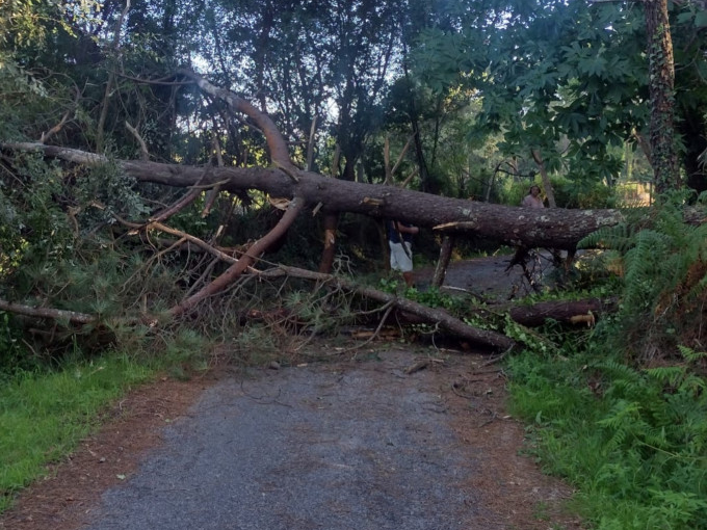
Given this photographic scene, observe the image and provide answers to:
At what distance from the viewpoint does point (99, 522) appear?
4.55 metres

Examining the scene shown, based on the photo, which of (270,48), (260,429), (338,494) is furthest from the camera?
(270,48)

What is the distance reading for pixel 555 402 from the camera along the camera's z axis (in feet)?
22.0

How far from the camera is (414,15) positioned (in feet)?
48.8

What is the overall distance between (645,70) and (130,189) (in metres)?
6.25

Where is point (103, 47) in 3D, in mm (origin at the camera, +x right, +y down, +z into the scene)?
(-3815, -3325, 11938)

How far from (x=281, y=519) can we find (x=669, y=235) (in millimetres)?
4145

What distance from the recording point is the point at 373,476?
538cm

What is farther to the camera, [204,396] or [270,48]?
[270,48]

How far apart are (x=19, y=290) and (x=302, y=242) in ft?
19.5

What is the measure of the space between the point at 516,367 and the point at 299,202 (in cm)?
409

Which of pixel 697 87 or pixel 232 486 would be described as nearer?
pixel 232 486

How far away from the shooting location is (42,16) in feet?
32.5

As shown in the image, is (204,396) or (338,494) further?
(204,396)

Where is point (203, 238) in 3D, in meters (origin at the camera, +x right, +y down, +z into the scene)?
(-2.13, -0.38, 11.14)

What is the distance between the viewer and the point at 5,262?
8262 mm

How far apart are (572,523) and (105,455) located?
3207 millimetres

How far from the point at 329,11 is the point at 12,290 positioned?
28.4 ft

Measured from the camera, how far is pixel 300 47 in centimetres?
1444

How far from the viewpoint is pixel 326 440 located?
6.13m

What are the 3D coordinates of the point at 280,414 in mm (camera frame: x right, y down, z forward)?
(-628, 1276, 6773)

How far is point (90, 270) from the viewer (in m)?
8.44

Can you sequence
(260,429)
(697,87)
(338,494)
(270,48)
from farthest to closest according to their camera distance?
(270,48) > (697,87) > (260,429) > (338,494)
